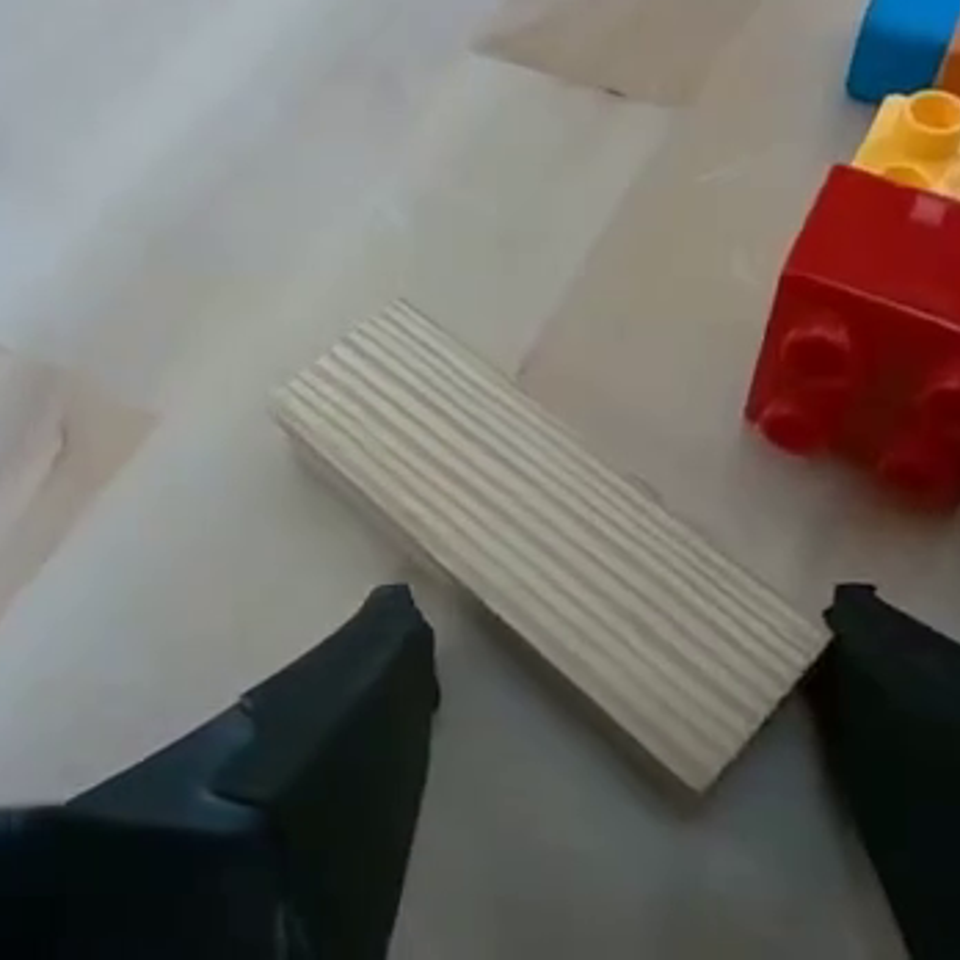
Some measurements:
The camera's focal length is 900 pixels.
1. Suppose the image is rotated so its left edge becomes the top edge. Would the small red block at (x=931, y=299) be above or below the wooden slat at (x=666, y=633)?
below
2. Suppose the wooden slat gets bumped leftward in the photo. Does that move it toward the centre?
yes
